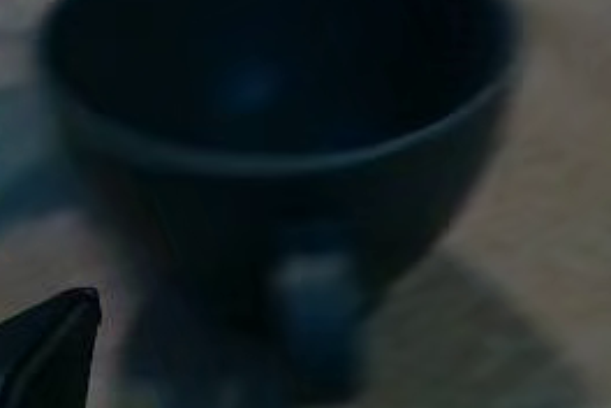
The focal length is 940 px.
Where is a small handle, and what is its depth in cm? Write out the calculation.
Position in the image: (313, 283)
Edges: (274, 315), (359, 315)
Apparent size = 359 - 274 = 85 px
Actual size: about 1.3 cm
Depth = focal length * actual size / apparent size = 940 * 1.3 / 85 = 14.4 cm
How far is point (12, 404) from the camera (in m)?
0.079
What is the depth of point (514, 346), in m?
0.180
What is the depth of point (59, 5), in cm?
17.9
